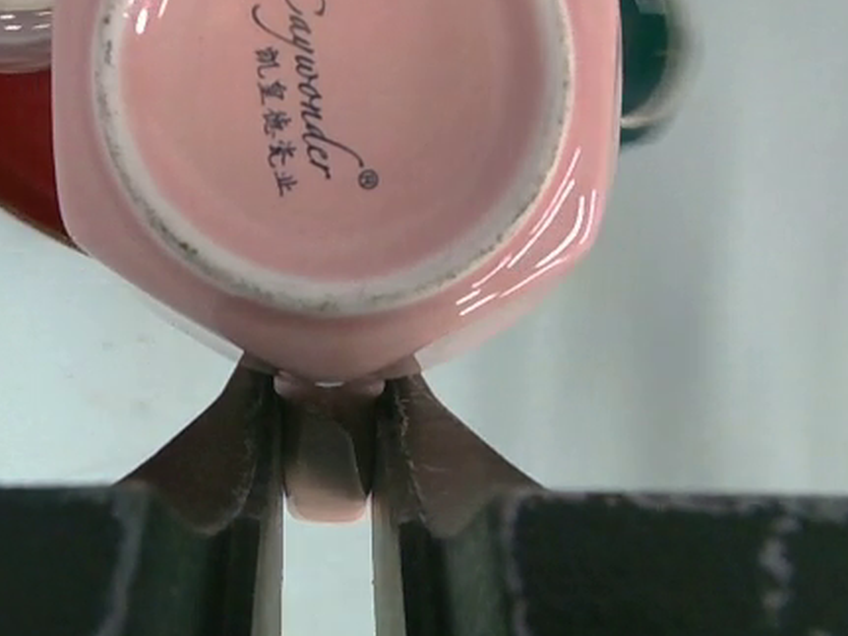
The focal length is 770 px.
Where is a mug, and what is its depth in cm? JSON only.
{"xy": [341, 73], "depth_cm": 9.4}
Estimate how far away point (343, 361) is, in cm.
9.9
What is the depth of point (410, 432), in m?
0.09
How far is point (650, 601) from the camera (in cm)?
3.1
